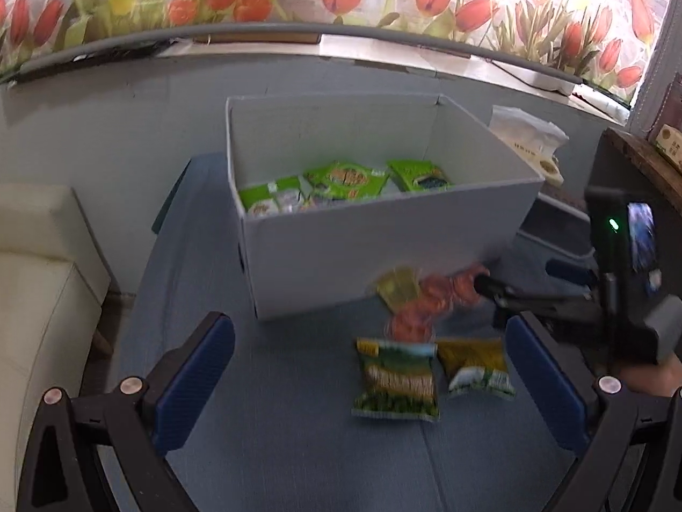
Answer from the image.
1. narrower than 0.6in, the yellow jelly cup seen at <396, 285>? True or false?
false
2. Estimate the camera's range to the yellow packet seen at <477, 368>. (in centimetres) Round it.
The camera is 23cm from the yellow packet seen at <477, 368>.
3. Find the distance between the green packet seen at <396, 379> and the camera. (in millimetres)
Roughly 225mm from the viewpoint.
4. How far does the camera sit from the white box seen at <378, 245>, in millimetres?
About 260mm.
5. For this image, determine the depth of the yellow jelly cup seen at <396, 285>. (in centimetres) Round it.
Looks like 29cm.
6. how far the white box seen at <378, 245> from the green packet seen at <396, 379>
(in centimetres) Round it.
About 11cm apart.
